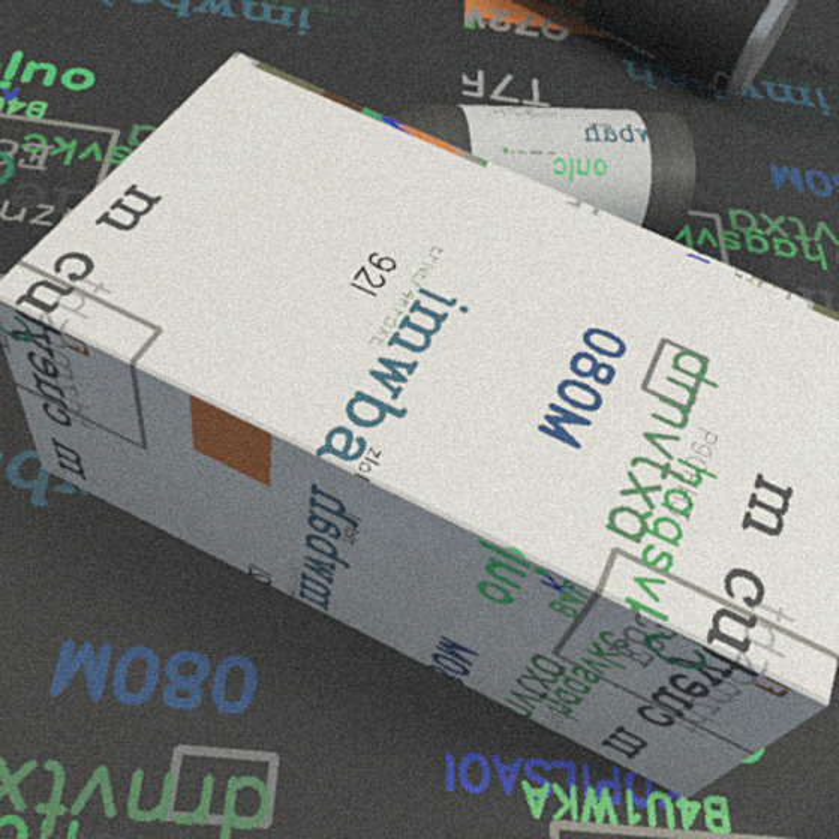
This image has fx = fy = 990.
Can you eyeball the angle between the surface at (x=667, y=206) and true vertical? 21 degrees
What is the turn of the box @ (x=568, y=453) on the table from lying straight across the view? 25 degrees
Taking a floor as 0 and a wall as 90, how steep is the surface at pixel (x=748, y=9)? 51 degrees
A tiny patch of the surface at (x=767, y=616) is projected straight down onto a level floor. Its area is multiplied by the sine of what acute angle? 90 degrees
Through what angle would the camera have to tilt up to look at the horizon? 55 degrees
